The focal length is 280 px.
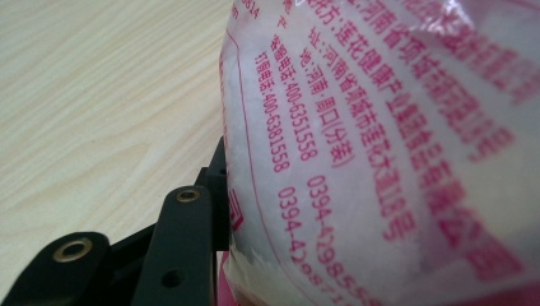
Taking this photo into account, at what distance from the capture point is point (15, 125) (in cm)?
16.0

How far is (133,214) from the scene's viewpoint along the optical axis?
12.8 cm

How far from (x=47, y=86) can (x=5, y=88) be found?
0.090 feet

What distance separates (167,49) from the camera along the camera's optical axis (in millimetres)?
185

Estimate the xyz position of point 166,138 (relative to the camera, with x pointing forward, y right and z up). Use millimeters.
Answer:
(149, -56, 8)

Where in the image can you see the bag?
(381, 158)

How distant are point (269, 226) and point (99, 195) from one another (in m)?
0.107

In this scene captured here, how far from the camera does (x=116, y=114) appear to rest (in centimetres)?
15.9

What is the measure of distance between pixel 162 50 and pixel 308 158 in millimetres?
161

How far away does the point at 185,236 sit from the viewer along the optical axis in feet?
0.214

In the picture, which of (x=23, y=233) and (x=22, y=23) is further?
(x=22, y=23)

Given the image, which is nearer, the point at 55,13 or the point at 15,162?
the point at 15,162

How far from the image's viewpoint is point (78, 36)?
7.80 inches

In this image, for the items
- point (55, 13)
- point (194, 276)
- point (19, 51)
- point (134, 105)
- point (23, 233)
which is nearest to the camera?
point (194, 276)

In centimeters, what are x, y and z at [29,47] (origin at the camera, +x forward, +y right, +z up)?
(19.5, -17.0, 7.5)

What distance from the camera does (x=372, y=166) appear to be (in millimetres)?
56

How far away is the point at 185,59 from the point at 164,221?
13.7 centimetres

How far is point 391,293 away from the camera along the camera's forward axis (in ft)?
0.168
